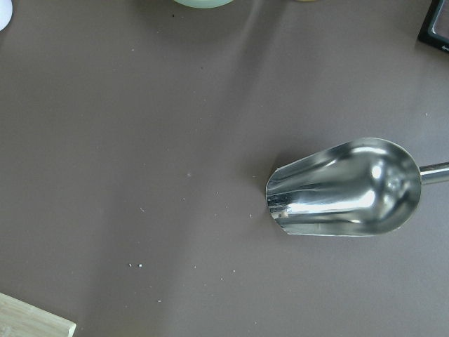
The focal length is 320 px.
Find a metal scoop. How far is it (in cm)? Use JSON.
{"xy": [344, 189], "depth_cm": 32.6}
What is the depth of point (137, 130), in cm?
35.4
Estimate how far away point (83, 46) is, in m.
0.35
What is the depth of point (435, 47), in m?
0.36
